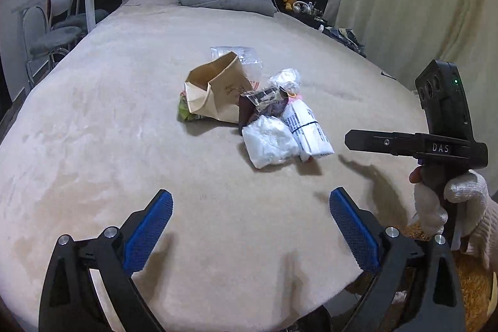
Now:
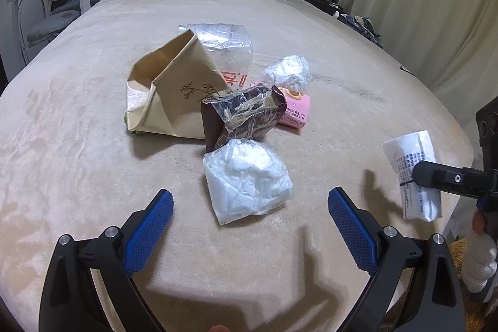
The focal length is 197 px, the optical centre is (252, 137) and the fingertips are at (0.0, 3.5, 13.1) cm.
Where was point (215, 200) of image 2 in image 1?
[252, 152]
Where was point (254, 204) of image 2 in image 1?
[277, 152]
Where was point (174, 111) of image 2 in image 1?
[219, 102]
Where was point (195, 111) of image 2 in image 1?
[232, 103]
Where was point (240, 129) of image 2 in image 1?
[264, 110]
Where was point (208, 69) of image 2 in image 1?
[243, 76]
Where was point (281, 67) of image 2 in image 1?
[281, 77]
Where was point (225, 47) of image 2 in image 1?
[245, 63]
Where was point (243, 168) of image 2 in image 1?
[270, 129]
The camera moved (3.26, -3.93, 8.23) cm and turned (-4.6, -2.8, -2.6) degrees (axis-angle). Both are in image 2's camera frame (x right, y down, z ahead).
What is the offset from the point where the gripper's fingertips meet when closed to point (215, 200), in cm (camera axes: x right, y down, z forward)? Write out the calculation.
Match in image 1: (252, 152)
Lens distortion: small
With the camera's turn undone = (252, 152) rotated by (4.6, 2.8, 2.6) degrees = (261, 136)
Disparity in y = 136 - 200 = -64 px
Pixels from centre = 136 - 137 = -1 px
Depth = (focal length * move down - pixels from centre * move ahead) / disparity = (197 * (-3.93) - (-1) * 8.23) / (-64) = (-774.21 - (-8.23)) / (-64) = -765.98 / (-64) = 12.0 cm
Right of the camera ~ -2.4 cm
Down from the camera ~ 4.0 cm
Offset = (right, down, depth) - fingertips = (-2.4, 4.0, 12.0) - (0.0, 3.5, 13.1) = (-2.4, 0.5, -1.1) cm
Would closing now pinch that exact spot? maybe
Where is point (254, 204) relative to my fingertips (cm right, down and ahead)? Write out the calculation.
Match in image 1: (277, 152)
Lens distortion: small
With the camera's turn undone = (277, 152) rotated by (4.6, 2.8, 2.6) degrees = (286, 138)
Disparity in y = 138 - 204 = -66 px
Pixels from centre = 138 - 137 = 1 px
Depth = (focal length * move down - pixels from centre * move ahead) / disparity = (197 * (-3.93) - 1 * 8.23) / (-66) = (-774.21 - 8.23) / (-66) = -782.44 / (-66) = 11.9 cm
Right of the camera ~ 0.1 cm
Down from the camera ~ 4.2 cm
Offset = (right, down, depth) - fingertips = (0.1, 4.2, 11.9) - (0.0, 3.5, 13.1) = (0.1, 0.7, -1.2) cm
Would closing now pinch that exact spot? yes
